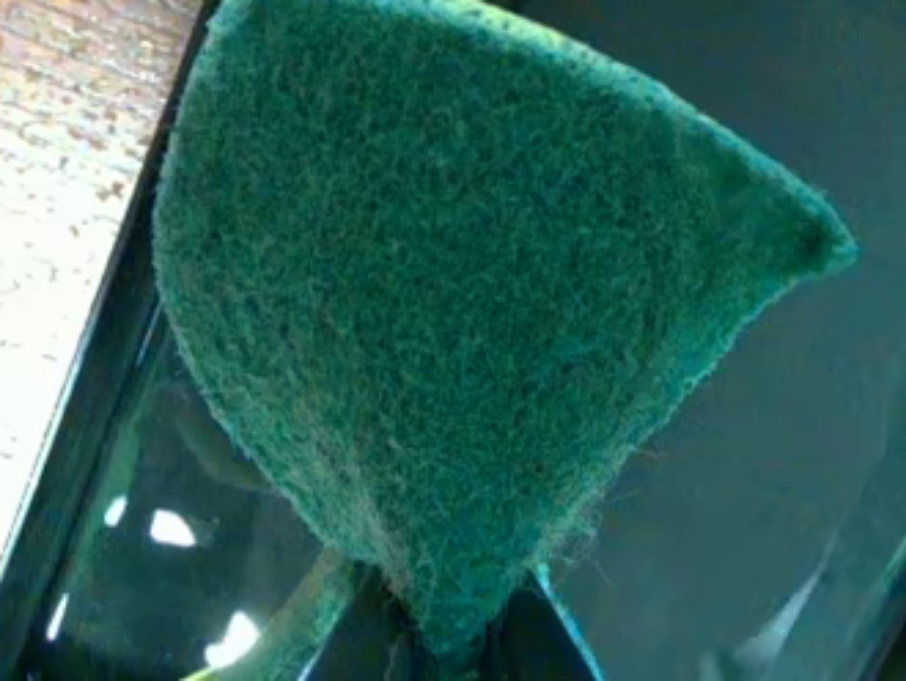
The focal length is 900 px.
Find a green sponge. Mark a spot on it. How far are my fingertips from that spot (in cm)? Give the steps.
Where the fingertips would meet: pixel (447, 612), depth ≈ 9.5 cm
Green sponge: pixel (481, 243), depth ≈ 8.3 cm
Ahead = object depth − fingertip depth = 8.3 − 9.5 = -1.2 cm
Right of the fingertips ≈ 0.3 cm
Down from the fingertips ≈ -3.9 cm
Total distance = √(ahead² + right² + down²) = √((-1.2)² + 0.3² + (-3.9)²) = 4.1 cm
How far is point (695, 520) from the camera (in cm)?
18.9
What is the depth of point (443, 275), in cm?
8.3
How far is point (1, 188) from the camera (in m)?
0.149
